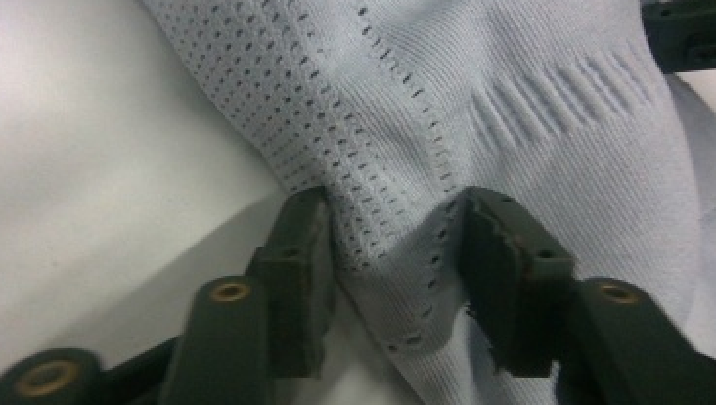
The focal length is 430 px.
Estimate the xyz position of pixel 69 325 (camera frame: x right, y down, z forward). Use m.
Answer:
(-0.058, 0.025, 0.084)

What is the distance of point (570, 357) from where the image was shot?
6.9 cm

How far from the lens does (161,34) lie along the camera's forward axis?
0.376ft

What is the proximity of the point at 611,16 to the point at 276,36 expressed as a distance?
0.091 m

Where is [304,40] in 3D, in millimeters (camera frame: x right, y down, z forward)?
(-11, -33, 87)

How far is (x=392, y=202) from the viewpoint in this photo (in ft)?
0.305

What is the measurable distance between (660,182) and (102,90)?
138 millimetres

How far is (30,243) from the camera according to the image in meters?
0.086

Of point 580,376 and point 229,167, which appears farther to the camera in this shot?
point 229,167

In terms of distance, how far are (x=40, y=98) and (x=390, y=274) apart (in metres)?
0.089

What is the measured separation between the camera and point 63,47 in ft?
0.338

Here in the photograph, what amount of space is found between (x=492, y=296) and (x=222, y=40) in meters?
0.076

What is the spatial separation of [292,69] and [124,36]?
2.16 inches

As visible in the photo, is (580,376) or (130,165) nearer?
(580,376)

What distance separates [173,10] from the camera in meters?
0.096

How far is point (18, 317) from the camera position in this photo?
0.081 metres

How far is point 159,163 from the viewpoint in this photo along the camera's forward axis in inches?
4.04

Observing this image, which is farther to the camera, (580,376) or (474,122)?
(474,122)

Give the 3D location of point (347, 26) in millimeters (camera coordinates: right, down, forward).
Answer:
(-2, -38, 93)

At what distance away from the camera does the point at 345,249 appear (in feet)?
0.304

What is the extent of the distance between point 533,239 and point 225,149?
0.074 m
